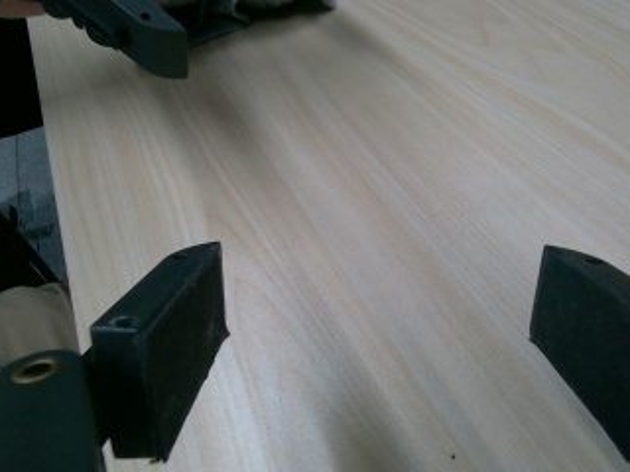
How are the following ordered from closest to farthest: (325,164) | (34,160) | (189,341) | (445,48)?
(189,341) < (325,164) < (445,48) < (34,160)

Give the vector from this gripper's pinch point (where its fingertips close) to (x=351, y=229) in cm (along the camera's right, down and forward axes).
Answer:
(0.1, -0.9, 6.5)

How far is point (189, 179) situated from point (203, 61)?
0.336ft

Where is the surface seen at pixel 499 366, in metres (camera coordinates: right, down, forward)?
(0.059, 0.042, 0.133)

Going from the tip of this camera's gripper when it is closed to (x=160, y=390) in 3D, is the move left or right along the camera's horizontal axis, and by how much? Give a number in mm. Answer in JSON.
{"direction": "left", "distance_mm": 39}

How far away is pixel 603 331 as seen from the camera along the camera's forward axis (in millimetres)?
75

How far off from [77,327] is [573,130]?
0.739 ft

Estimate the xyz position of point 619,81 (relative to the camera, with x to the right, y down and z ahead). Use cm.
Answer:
(13.8, -7.0, 18.6)

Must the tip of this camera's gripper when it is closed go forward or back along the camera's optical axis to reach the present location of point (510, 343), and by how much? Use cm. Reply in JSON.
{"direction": "forward", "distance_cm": 2.5}

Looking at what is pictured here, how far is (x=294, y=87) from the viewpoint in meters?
0.239

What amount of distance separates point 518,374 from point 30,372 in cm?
12.6

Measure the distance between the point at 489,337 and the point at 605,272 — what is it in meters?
0.065

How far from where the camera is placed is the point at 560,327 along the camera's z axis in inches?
3.47

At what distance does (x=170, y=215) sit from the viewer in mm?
206

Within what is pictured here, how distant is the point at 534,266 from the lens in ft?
0.487

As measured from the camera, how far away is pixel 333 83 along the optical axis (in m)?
0.233

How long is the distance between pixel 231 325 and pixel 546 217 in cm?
12.7

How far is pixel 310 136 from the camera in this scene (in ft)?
0.701

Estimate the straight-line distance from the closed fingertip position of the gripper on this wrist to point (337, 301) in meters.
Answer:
0.052

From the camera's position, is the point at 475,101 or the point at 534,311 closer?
the point at 534,311

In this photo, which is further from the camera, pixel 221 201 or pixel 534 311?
pixel 221 201

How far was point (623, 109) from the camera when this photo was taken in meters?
0.177

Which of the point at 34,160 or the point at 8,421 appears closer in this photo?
the point at 8,421

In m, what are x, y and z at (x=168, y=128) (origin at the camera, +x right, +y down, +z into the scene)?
(-0.082, -0.060, 0.244)

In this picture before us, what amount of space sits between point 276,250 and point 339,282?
0.032m

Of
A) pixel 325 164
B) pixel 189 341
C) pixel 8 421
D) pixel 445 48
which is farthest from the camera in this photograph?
pixel 445 48

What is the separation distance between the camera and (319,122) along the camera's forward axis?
218 millimetres
